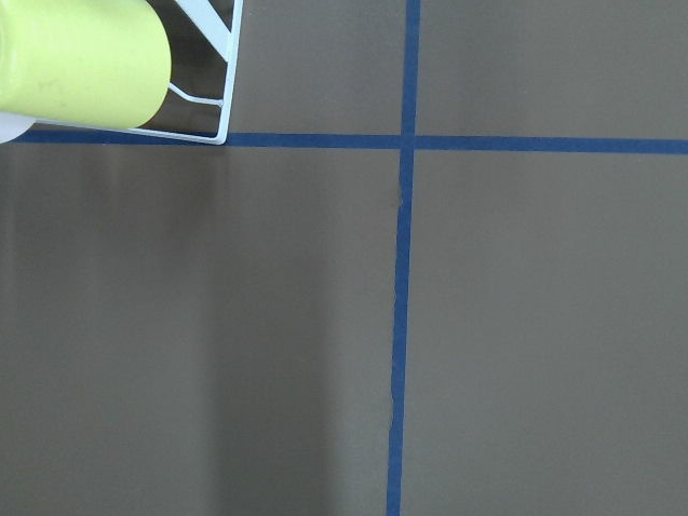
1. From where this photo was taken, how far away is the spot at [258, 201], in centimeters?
35.9
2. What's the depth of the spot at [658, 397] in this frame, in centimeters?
34.1
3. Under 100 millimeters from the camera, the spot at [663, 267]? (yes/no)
No
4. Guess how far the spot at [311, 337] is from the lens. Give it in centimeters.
35.9
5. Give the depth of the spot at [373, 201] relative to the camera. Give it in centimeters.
35.3
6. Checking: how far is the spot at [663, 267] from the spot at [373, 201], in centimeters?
20.3
